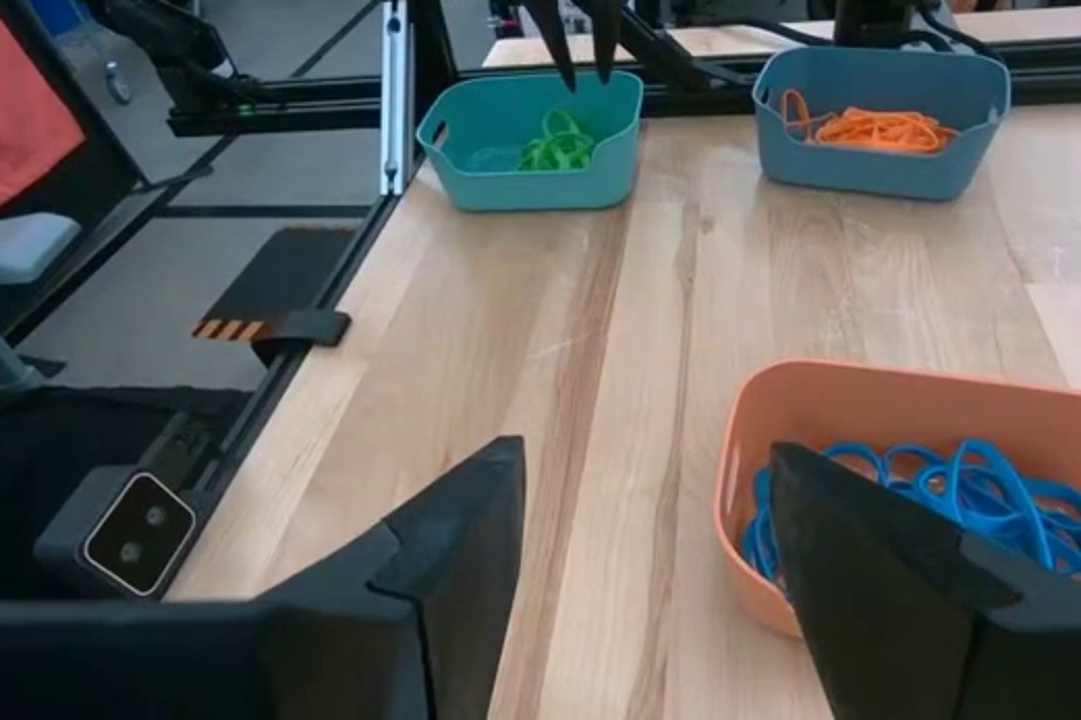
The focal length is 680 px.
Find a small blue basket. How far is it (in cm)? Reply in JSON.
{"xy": [949, 86], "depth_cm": 45.8}
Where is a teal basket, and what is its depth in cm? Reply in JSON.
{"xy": [478, 127], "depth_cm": 53.0}
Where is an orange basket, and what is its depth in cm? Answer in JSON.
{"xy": [1073, 438], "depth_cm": 26.2}
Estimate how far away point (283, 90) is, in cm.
64.7
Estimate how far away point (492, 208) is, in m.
0.49
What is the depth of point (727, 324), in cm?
38.7
